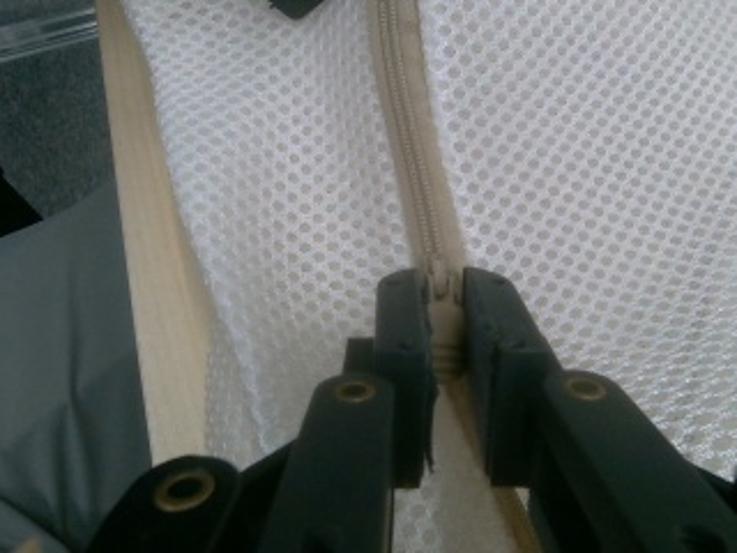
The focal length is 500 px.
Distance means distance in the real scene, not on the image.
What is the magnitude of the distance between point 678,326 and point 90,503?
0.23 m

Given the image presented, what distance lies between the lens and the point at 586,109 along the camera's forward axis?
0.429 ft

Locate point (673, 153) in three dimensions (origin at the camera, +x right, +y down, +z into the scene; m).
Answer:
(0.083, -0.034, 0.131)

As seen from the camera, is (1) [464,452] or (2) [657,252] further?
(2) [657,252]

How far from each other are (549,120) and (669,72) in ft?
0.15

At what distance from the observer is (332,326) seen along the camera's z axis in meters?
0.10

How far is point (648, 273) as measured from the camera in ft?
0.37

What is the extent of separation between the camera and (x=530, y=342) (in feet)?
0.24

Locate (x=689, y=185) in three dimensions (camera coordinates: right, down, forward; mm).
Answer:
(86, -24, 128)

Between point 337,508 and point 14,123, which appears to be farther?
point 14,123

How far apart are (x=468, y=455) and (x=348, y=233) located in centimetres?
5.2

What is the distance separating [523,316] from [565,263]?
40 millimetres

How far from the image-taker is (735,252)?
116mm

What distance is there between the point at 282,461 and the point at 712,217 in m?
0.12

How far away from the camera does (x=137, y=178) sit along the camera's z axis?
0.16 metres

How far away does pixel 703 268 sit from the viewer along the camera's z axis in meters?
0.11

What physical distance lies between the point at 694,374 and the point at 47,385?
0.22m

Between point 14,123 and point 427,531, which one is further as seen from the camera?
point 14,123

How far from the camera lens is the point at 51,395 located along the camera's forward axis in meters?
0.20

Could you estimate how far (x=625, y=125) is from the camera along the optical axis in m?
0.13

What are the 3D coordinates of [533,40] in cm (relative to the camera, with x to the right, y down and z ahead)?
(4.8, -6.8, 14.2)

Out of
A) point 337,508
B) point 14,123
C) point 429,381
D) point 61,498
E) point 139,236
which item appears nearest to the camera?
point 337,508

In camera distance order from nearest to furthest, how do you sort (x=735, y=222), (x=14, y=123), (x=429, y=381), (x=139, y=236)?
(x=429, y=381) → (x=735, y=222) → (x=139, y=236) → (x=14, y=123)
